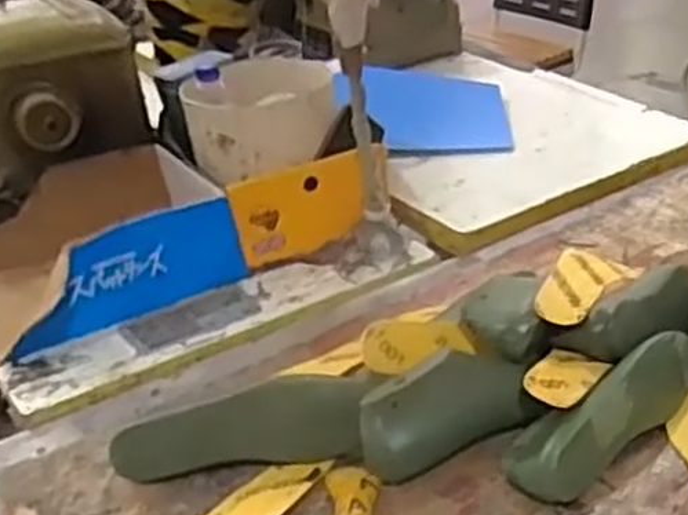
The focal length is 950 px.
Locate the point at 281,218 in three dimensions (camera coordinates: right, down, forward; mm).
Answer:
(-74, -48, 1263)

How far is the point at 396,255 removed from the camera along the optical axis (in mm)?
1261

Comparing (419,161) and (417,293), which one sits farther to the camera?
(419,161)

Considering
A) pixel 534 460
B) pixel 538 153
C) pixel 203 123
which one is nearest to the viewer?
pixel 534 460

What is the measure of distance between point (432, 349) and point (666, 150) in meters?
0.684

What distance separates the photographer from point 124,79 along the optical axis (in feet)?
4.558

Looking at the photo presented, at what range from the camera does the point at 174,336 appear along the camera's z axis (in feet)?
3.822

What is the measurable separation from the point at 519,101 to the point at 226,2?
0.531m

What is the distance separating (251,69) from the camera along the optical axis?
1.307 m

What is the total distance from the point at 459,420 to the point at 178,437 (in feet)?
0.855

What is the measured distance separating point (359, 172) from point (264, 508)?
0.526 m

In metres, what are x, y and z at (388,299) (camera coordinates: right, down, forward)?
(0.056, 0.052, 1.192)

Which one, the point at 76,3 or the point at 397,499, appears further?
the point at 76,3

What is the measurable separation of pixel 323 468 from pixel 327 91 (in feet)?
1.801

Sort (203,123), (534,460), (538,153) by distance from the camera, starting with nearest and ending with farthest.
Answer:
(534,460) < (203,123) < (538,153)

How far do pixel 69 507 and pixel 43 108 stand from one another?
576mm

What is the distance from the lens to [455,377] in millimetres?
876

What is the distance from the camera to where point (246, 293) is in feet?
3.985

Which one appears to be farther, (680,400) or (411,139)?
(411,139)

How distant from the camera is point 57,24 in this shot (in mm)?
1352

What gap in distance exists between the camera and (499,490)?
33.73 inches

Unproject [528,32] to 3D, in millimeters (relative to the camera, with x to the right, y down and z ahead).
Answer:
(532, -650, 2748)

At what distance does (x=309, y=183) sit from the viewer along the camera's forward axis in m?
1.268
